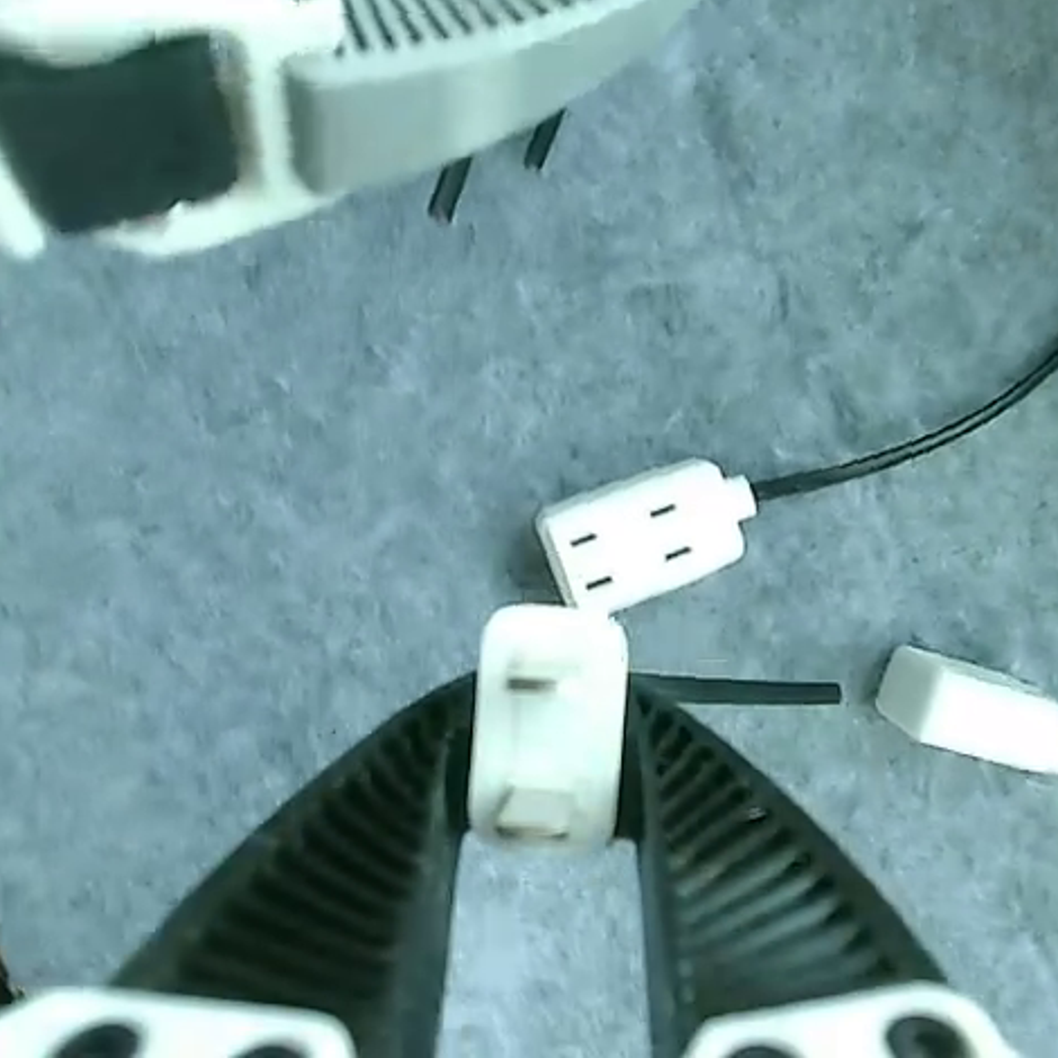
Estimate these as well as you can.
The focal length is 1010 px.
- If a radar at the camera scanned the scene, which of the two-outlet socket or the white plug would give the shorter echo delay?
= the white plug
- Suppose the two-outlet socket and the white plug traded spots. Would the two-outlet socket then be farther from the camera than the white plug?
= no
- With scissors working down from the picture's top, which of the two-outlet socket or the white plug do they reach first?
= the two-outlet socket
